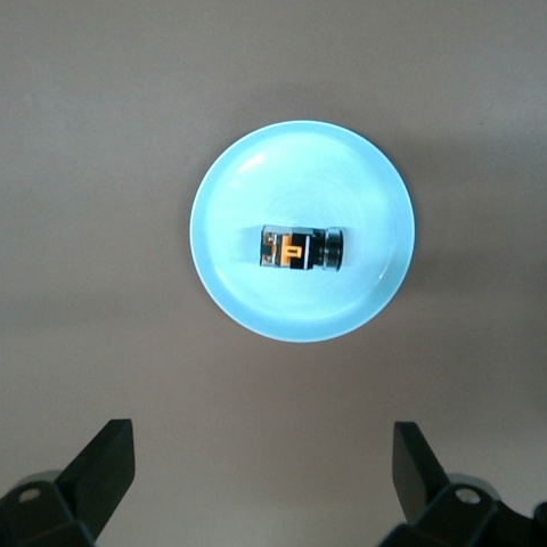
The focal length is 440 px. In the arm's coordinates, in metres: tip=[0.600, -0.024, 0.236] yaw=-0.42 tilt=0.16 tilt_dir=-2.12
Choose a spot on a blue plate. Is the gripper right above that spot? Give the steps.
Blue plate: pixel (254, 309)
Where the gripper would land: (284, 283)
Gap right in the image ≈ -0.027 m
Gap up in the image ≈ -0.023 m
Image right, in the arm's axes = (cos(yaw), sin(yaw)) = (cos(-0.42), sin(-0.42)) = (0.913, -0.408)
Image up, in the arm's axes = (-sin(yaw), cos(yaw)) = (0.408, 0.913)
Move = gap right × image right + gap up × image up = -0.027 × (0.913, -0.408) + (-0.023) × (0.408, 0.913) = (-0.034, -0.010) m
New position = tip + move = (0.600, -0.024) + (-0.034, -0.010) = (0.566, -0.034) m
Distance to move = √((-0.034)² + (-0.010)²) = 0.035 m
Lined up (within 0.02 m)? 0.035 ≥ 0.02, so no
